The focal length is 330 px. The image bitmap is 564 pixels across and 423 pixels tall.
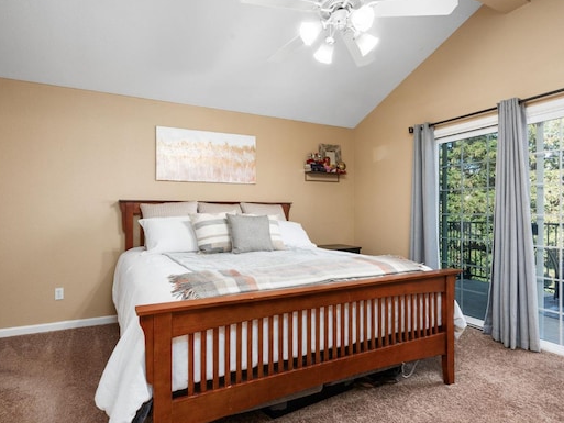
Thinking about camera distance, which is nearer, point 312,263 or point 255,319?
point 255,319

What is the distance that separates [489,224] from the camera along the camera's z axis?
10.4 ft

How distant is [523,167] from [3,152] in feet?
14.0

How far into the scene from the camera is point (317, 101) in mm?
3943

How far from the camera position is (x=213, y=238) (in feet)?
9.06

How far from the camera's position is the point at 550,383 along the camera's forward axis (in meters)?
2.15

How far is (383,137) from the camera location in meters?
4.16

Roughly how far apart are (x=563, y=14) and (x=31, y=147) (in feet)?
14.3

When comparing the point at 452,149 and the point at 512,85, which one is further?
the point at 452,149

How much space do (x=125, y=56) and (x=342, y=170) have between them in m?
2.78

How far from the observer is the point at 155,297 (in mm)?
1443

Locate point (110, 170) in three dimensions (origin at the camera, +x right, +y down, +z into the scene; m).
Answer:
(-1.67, -0.39, 3.08)

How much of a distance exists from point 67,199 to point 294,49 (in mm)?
2365

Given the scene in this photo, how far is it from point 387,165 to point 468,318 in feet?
6.06

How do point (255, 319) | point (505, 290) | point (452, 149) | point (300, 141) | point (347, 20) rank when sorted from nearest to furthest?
point (255, 319) → point (347, 20) → point (505, 290) → point (452, 149) → point (300, 141)

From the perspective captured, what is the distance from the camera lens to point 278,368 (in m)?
1.56

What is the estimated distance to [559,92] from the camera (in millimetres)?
2587

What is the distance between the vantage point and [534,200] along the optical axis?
2.85 meters

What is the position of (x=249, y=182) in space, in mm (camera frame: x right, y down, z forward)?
(-396, -332, 3830)

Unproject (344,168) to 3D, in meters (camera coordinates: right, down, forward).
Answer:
(0.81, -0.56, 4.43)

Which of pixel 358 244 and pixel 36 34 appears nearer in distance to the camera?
pixel 36 34

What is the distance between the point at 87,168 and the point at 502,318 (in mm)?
3821

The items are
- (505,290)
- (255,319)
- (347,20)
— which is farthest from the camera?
(505,290)
